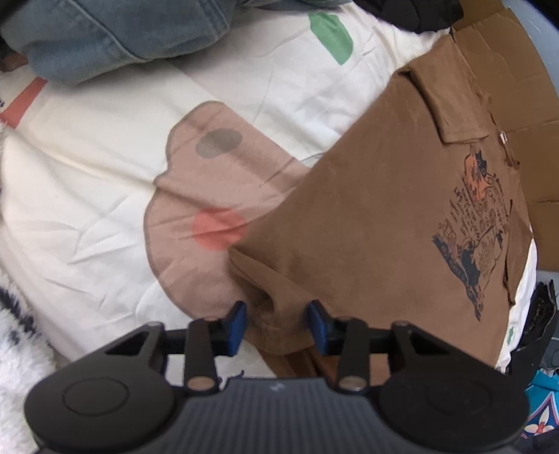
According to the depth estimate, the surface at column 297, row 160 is 20 cm from the camera.
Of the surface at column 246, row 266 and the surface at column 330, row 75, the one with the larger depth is the surface at column 330, row 75.
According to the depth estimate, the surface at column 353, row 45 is 21 cm from the camera.
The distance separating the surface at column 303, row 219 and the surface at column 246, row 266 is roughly 6 cm.
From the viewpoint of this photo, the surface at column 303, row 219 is 20 cm away.
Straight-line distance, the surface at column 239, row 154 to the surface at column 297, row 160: 5 cm.
